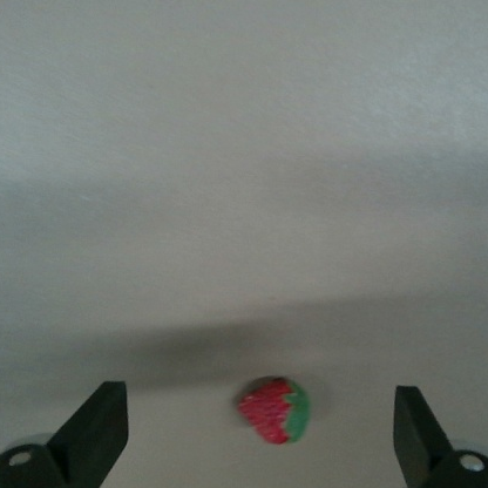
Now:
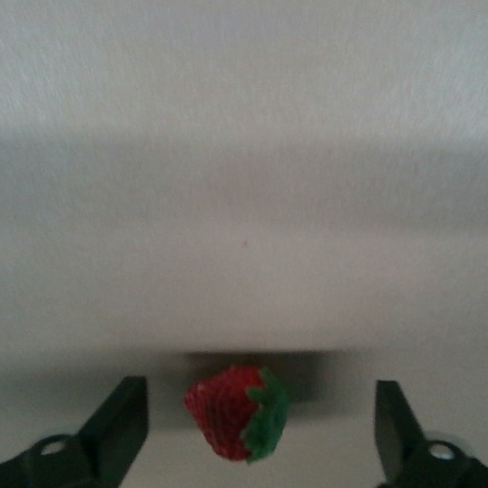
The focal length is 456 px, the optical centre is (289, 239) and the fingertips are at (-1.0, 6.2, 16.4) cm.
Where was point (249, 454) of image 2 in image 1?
[285, 439]
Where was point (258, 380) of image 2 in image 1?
[285, 392]
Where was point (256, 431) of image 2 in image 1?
[288, 425]
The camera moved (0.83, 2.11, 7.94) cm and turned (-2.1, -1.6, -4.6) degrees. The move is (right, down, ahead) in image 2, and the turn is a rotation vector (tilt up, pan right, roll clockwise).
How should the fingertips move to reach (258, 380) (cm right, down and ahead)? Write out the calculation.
Match in image 1: (285, 392)
Lens distortion: small
Without the rotation = (285, 392) rotated by (2.1, 1.6, 4.6) degrees = (286, 373)
Parallax in x = 286 - 258 = 28 px
Pixels from centre = 286 - 289 = -3 px
Depth = (focal length × move right - pixels from centre × move ahead) / parallax = (456 × 0.83 - (-3) × 7.94) / 28 = (378.48 - (-23.82)) / 28 = 402.3 / 28 = 14.4 cm
Right of the camera = (x - centre x) × depth / focal length = (258 - 289) × 14.4 / 456 = -1.0 cm
Down from the camera = (y - centre y) × depth / focal length = (380 - 239) × 14.4 / 456 = 4.5 cm
From the fingertips = (right, down, depth) - fingertips = (-1.0, 4.5, 14.4) - (-1.0, 6.2, 16.4) = (0.0, -1.7, -2.0) cm
Would closing now pinch that exact spot? no
